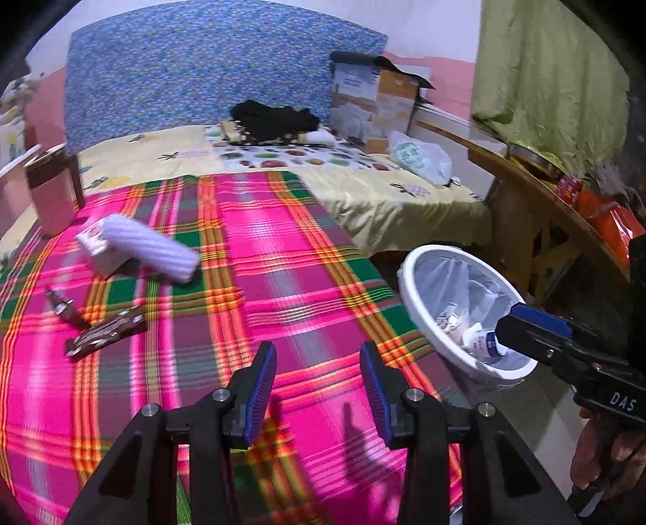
**Question:** Depth check: which is nearer the camera, the white ribbed roll at x=152, y=246 or the plastic bag at x=419, y=155?
**Answer:** the white ribbed roll

**Question:** Depth estimate for the cardboard box at x=375, y=105, please.
**Answer:** 954 millimeters.

**Question:** Answer this for the image: the bed at x=363, y=190 closer to the camera than the white bin at x=428, y=323?
**Answer:** No.

**Question:** Less than 2000 millimeters from the camera: is that where pixel x=188, y=121 is?
**Answer:** Yes.

**Question:** Tell me the distance from the viewpoint to pixel x=444, y=249.
**Answer:** 358 millimeters from the camera.

**Question:** Say how much deeper pixel x=191, y=166 sits than pixel x=350, y=479.
**Answer:** The gap is 515 millimeters.

**Question:** What distance is there between the white ribbed roll at x=152, y=246 and the plastic bag at x=419, y=155?
**Answer:** I get 1124 millimeters.

